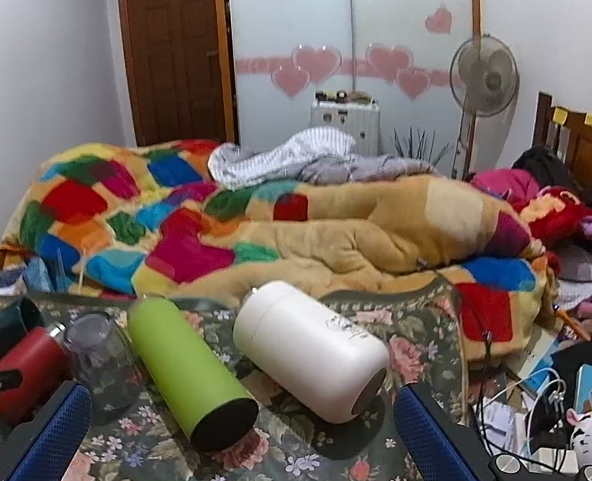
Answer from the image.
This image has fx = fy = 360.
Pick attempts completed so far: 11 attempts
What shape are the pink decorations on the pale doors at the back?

They are heart-shaped.

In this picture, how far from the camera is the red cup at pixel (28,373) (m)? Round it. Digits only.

0.28

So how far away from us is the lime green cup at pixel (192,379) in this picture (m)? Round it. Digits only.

0.27

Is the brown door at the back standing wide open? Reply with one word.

No

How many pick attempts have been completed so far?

So far, 11 pick attempts have been completed.

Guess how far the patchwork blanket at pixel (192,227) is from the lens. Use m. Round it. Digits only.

0.76

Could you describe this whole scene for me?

This is a lived-in bedroom with a colourful, rumpled blanket spread over a bed. In front of it, several cups and bottles lie on a dark floral surface, with cables and assorted clutter off to the right. A brown door, pale decorated doors and a fan stand in the background.

